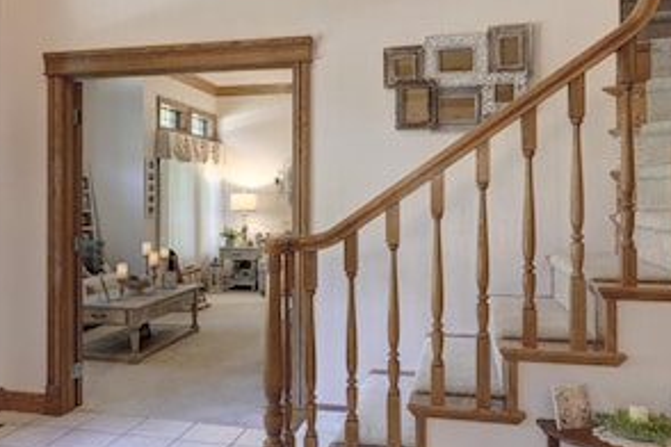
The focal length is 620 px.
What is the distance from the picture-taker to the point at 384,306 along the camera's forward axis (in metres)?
3.29

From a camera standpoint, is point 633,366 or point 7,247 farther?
point 7,247

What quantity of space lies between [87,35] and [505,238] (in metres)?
2.70

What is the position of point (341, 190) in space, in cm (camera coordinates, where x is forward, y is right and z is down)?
(338, 2, -19)

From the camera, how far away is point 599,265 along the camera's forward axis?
8.05 ft

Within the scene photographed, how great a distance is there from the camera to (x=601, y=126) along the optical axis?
3.11 meters

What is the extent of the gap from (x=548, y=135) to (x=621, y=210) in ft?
3.98

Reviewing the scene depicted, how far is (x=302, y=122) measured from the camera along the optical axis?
134 inches

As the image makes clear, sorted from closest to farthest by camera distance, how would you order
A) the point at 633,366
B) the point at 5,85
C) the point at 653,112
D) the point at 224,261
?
the point at 633,366, the point at 653,112, the point at 5,85, the point at 224,261

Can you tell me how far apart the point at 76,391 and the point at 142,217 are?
3.84 metres

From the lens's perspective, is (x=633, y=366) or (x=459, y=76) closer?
(x=633, y=366)

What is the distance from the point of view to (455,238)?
3.22 metres

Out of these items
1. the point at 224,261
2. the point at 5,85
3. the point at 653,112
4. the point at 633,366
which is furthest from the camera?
the point at 224,261

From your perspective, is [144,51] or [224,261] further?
[224,261]

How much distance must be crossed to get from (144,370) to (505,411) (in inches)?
134

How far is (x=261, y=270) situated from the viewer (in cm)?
889

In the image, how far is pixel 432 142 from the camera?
10.7 ft

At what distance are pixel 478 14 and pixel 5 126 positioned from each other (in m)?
2.91

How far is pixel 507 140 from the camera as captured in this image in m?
3.10

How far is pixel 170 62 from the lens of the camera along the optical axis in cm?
352

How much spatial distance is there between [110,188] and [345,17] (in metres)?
5.08

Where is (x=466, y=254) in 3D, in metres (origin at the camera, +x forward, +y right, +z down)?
(3.22, 0.66, 0.15)

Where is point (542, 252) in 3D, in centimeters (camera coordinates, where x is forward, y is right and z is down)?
(321, 103, 13)
